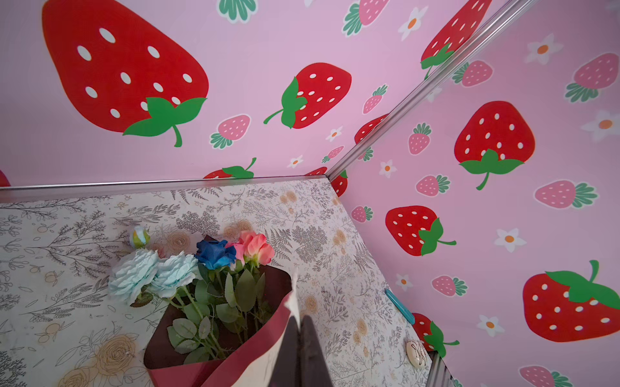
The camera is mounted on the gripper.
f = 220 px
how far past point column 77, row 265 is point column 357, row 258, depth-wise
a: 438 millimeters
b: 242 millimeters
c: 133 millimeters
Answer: a: 438 millimeters
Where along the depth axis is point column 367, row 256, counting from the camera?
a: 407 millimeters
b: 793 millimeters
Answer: b: 793 millimeters
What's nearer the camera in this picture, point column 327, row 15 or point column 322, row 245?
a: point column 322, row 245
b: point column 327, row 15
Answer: b: point column 327, row 15
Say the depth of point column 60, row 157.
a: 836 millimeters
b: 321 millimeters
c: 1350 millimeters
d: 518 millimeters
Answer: b: 321 millimeters
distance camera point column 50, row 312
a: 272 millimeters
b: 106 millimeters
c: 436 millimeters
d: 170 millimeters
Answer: a: 272 millimeters
